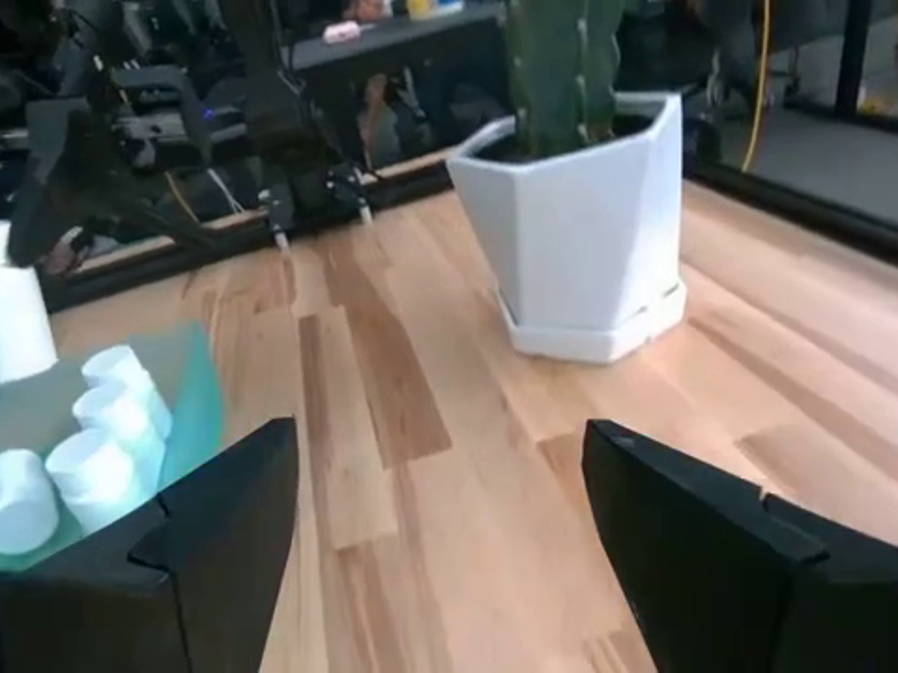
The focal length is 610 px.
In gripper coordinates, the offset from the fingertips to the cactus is 0.082 metres to the right, 0.092 metres up and 0.270 metres forward.
